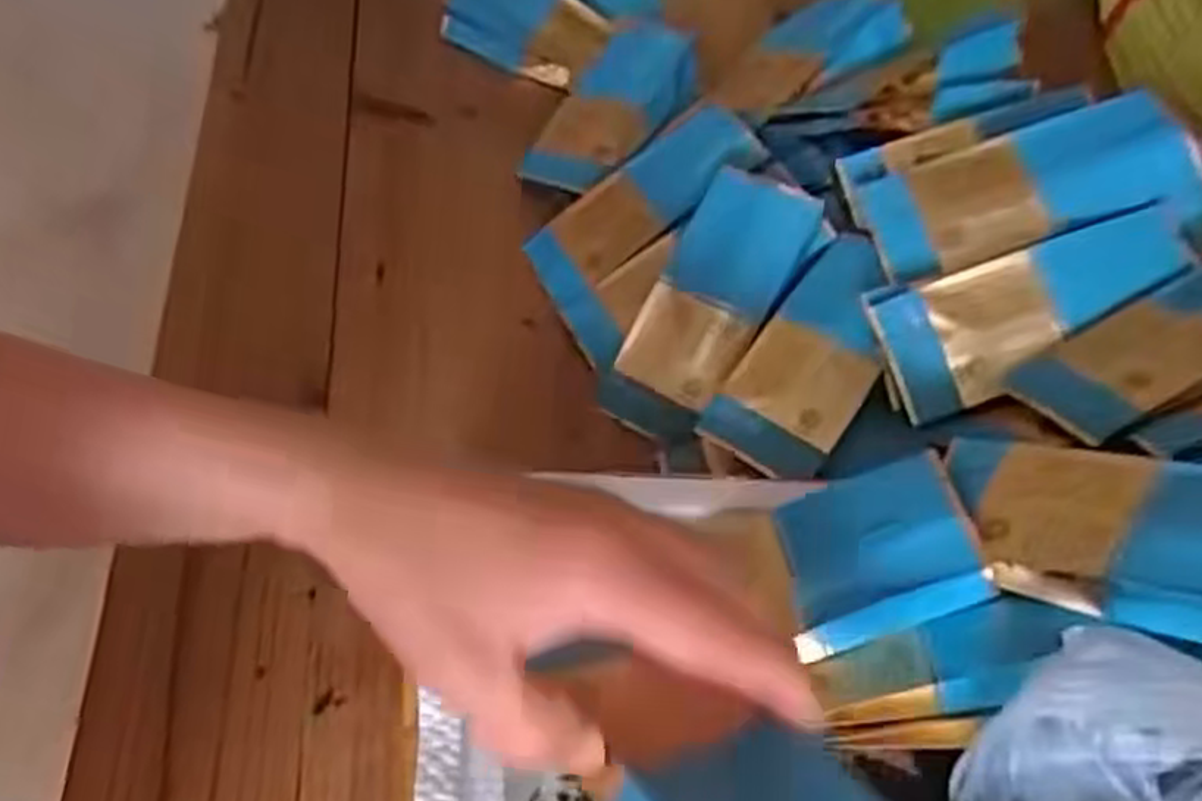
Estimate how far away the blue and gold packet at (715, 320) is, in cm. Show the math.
Edges: (789, 186), (626, 424)
True size ~ 13.5 cm
Apparent size = sqrt((789 - 626)**2 + (424 - 186)**2) = 288 px
Focal length ~ 1030 px
Distance = focal length * true size / apparent size = 1030 * 13.5 / 288 = 48.3 cm
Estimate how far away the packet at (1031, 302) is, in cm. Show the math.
Edges: (882, 363), (1197, 258)
True size ~ 13.8 cm
Apparent size = sqrt((1197 - 882)**2 + (363 - 258)**2) = 332 px
Distance = focal length * true size / apparent size = 1030 * 13.8 / 332 = 42.8 cm
